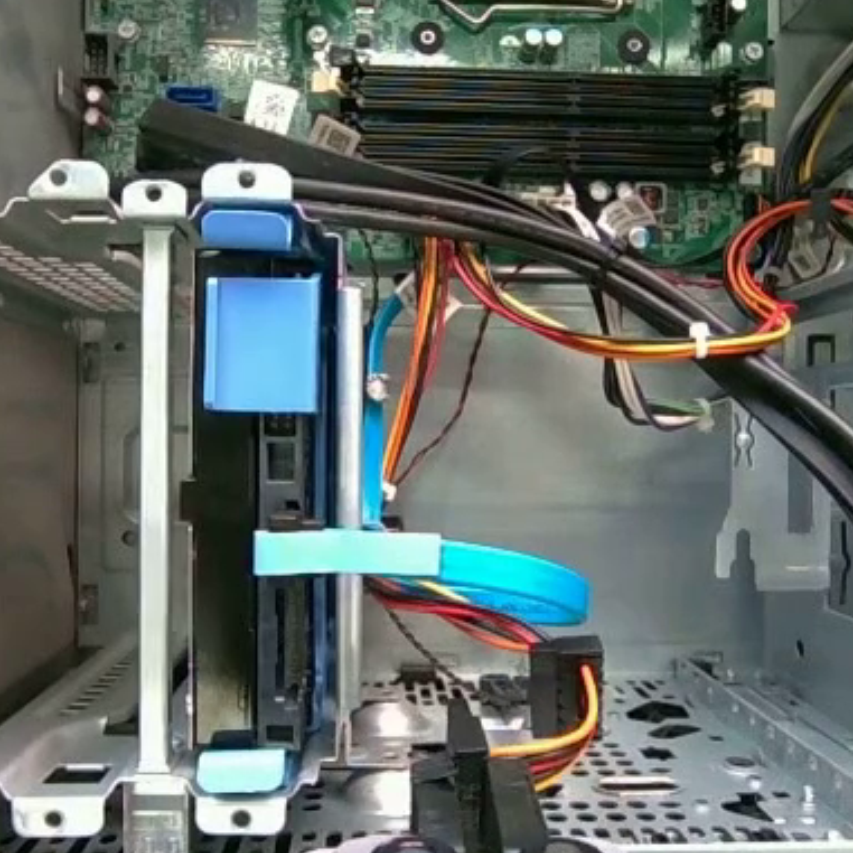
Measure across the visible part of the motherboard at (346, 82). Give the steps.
True span ≈ 23.7 cm
Edge pixels: (79, 82), (762, 82)
Span in pixels = 762 − 79 = 683 px
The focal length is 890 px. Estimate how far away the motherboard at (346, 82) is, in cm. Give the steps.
Distance from the camera = focal length × true span / span in pixels = 890 × 23.7 / 683 = 30.9 cm
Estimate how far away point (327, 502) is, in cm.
18.3
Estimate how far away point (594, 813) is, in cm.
20.7
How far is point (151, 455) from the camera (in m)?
0.173
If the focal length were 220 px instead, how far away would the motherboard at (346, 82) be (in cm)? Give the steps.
Distance from the camera = focal length × true span / span in pixels = 220 × 23.7 / 683 = 7.6 cm
